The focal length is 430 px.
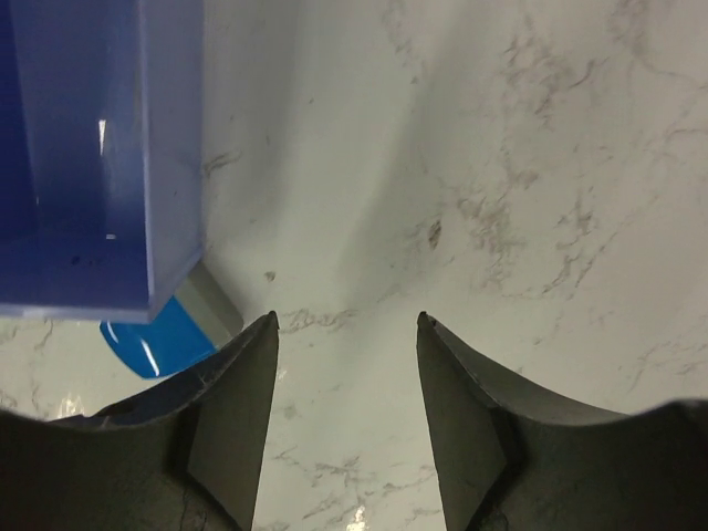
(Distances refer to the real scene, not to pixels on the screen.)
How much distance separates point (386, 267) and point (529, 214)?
0.073 m

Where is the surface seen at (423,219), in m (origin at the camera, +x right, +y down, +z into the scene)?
(0.033, -0.022, 0.204)

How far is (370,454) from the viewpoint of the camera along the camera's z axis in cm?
24.3

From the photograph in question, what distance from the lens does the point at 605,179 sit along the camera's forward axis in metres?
0.204

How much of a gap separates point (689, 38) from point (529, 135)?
7.8 centimetres

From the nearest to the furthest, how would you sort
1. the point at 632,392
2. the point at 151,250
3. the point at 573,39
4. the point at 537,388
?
1. the point at 537,388
2. the point at 151,250
3. the point at 573,39
4. the point at 632,392

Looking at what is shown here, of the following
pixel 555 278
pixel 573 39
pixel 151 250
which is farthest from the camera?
pixel 555 278

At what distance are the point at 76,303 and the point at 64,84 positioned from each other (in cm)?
10.4

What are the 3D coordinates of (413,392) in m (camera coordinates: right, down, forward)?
(0.033, 0.068, 0.232)

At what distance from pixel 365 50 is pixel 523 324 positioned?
15.3cm

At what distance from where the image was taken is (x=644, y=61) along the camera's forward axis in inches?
7.43

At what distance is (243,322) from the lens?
8.36 inches

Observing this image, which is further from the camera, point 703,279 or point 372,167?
point 703,279

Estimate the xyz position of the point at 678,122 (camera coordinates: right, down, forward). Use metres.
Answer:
(0.151, -0.067, 0.198)

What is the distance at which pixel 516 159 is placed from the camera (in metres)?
0.198

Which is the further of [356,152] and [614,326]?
[614,326]

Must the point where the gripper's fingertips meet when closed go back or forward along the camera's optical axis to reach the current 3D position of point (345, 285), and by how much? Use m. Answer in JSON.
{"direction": "forward", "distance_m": 0.062}

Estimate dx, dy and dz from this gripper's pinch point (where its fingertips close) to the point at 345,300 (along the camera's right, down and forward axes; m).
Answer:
(-0.001, -0.004, 0.065)

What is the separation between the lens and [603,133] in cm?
19.7

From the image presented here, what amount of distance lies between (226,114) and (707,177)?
228 millimetres

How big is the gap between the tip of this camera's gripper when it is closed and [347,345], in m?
0.075

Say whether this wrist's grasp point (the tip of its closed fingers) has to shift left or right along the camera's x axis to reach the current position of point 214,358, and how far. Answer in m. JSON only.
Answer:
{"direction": "left", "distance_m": 0.031}

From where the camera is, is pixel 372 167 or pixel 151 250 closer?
pixel 151 250

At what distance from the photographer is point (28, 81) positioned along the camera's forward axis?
0.570 ft

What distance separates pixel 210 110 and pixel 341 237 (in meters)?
0.079

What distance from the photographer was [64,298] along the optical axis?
13.0 centimetres

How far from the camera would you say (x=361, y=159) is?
0.636 ft
